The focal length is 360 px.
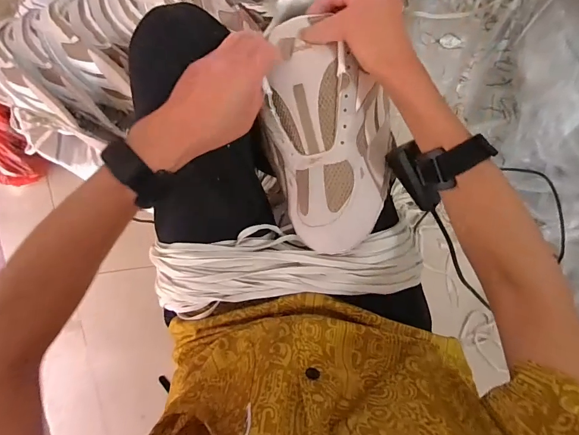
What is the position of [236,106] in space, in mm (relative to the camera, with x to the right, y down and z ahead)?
(-44, -91, 297)

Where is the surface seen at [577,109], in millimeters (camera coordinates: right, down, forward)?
(464, -174, 582)

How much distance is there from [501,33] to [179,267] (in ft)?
2.22

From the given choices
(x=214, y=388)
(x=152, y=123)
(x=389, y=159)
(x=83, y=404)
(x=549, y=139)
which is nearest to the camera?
(x=152, y=123)

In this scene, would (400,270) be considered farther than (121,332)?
No

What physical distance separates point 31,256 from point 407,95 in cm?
30.5

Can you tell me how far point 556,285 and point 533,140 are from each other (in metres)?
0.45

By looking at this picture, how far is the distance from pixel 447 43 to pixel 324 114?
0.46 metres

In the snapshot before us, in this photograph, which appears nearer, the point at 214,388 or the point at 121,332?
the point at 214,388

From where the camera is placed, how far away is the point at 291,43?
34.3cm

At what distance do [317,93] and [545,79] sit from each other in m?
0.48

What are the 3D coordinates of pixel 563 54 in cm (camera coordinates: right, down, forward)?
(43.5, -25.8, 57.2)

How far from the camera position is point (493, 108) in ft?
2.16

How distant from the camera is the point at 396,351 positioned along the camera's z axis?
1.183 ft

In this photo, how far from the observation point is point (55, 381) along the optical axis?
87.4cm

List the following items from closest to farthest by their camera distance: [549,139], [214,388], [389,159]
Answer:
[214,388] < [389,159] < [549,139]

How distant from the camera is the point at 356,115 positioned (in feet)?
1.17

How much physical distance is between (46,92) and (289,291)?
0.45 meters

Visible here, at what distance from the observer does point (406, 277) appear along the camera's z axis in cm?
39.6

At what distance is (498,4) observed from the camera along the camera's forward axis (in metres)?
0.63

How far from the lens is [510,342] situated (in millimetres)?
279

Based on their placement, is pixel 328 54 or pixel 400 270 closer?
pixel 328 54

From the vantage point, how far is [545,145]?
61.4cm
